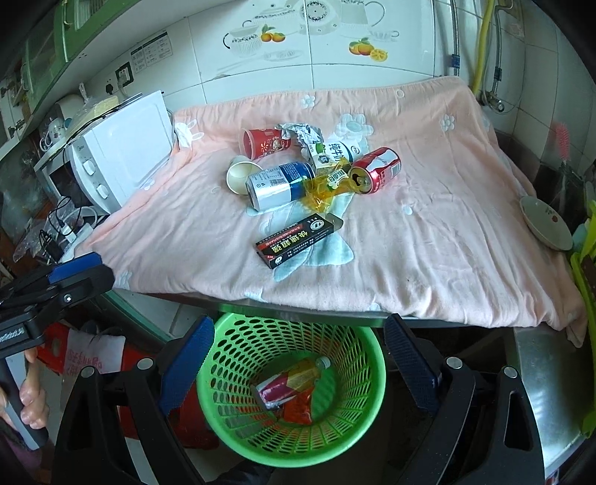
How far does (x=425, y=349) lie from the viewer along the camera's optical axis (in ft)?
0.251

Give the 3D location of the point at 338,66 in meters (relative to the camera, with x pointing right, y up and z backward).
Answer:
(0.105, 0.480, -0.436)

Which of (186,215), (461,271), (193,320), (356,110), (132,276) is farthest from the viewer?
(193,320)

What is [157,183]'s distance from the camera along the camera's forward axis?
1.611 ft

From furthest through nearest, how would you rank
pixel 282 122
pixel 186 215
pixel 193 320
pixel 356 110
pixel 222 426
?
pixel 193 320 → pixel 282 122 → pixel 356 110 → pixel 186 215 → pixel 222 426

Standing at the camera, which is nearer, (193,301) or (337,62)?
(193,301)

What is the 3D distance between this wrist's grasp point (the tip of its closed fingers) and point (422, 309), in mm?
184

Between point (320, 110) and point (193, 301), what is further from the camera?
point (320, 110)

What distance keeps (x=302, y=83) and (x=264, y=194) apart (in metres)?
0.389

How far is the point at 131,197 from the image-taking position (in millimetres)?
449

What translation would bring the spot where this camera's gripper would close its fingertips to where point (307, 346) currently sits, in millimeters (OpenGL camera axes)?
(22, -172, -363)

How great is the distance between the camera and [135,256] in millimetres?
348

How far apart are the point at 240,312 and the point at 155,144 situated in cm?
53.5

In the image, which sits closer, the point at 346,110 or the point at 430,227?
the point at 430,227

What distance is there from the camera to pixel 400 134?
498mm

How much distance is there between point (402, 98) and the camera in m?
0.439

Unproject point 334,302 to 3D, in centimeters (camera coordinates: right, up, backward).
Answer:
(4.2, -5.5, -25.5)

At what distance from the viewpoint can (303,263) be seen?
1.010 feet

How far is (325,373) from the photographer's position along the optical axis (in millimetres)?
481

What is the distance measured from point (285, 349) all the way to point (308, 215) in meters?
0.312

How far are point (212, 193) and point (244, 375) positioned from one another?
1.266 ft

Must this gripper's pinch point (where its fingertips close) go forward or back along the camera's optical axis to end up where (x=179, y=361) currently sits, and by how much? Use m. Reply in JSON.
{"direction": "back", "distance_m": 0.054}

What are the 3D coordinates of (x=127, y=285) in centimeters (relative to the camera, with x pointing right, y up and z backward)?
(-28.9, -5.4, -31.0)

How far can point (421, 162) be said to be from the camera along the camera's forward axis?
1.544 ft

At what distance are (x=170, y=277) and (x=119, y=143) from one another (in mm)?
394

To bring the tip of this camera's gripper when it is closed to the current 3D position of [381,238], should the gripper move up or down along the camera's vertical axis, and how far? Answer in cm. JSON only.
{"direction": "up", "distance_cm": 6.0}

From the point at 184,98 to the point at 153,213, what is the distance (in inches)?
16.27
